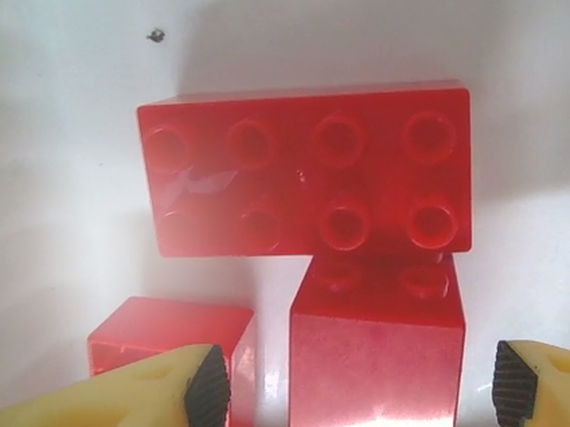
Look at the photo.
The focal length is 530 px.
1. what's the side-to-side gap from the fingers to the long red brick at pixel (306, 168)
10 mm to the left
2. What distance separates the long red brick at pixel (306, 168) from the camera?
96 mm
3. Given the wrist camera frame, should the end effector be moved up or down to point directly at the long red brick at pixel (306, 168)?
up
